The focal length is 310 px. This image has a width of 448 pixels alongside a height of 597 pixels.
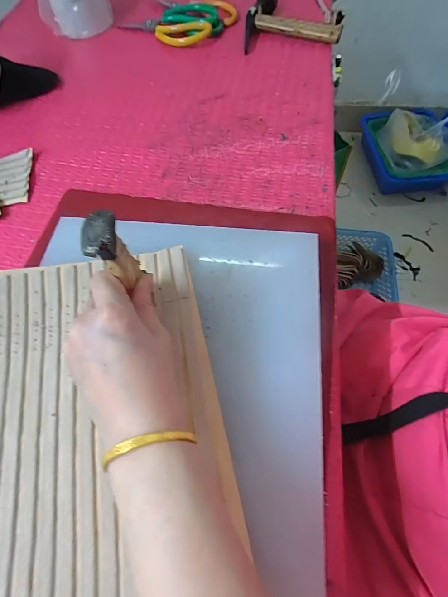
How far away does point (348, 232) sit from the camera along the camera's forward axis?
45.09 inches

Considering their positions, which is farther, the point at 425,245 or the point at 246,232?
the point at 425,245

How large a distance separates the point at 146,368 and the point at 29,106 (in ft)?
1.659

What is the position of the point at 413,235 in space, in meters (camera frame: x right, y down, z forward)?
(0.736, -0.246, 1.245)

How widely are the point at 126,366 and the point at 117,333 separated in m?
0.019

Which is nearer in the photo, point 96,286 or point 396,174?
point 96,286

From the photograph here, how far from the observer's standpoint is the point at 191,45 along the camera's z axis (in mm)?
503

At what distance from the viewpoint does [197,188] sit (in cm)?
38.1

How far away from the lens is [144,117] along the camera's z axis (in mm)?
438

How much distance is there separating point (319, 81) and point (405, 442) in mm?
486

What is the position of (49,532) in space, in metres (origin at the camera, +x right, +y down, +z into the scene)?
(-0.115, 0.154, 0.206)

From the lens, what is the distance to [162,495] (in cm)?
15.3

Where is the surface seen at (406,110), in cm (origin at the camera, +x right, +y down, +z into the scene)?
(75.9, -78.8, 132.5)

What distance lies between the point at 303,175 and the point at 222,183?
10.0cm

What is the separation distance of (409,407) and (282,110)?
1.307ft

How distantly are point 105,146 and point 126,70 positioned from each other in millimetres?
162

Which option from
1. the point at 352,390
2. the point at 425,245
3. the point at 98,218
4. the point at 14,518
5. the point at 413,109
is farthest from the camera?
the point at 413,109

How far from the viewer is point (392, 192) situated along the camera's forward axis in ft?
4.295

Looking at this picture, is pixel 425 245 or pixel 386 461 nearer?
pixel 386 461

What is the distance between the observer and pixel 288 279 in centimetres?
28.5

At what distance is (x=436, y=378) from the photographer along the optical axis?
31.3cm

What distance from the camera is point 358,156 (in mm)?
1365

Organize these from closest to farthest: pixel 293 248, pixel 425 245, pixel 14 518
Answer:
1. pixel 14 518
2. pixel 293 248
3. pixel 425 245
